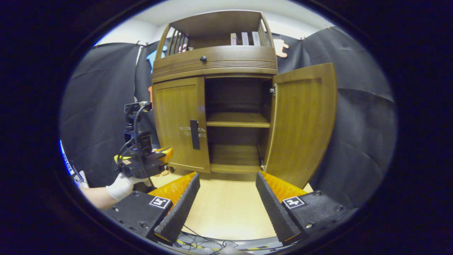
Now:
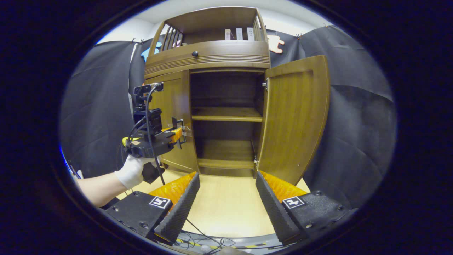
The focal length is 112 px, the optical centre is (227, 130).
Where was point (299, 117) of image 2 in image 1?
[307, 123]
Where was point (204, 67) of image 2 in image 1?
[212, 72]
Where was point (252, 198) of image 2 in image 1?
[259, 202]
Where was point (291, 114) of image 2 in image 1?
[299, 120]
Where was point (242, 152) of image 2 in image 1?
[250, 157]
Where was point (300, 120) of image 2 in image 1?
[308, 126]
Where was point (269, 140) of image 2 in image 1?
[277, 145]
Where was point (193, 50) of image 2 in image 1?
[201, 55]
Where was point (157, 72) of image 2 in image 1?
[165, 76]
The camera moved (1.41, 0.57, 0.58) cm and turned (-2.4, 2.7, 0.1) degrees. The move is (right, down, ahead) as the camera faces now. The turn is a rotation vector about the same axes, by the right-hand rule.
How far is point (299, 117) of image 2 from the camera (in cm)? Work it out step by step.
In image 1: (307, 123)
Lens distortion: too large to triangulate
Depth ≈ 21.3 cm
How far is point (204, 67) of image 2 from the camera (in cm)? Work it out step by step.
In image 1: (212, 72)
Lens distortion: too large to triangulate
Depth ≈ 35.6 cm
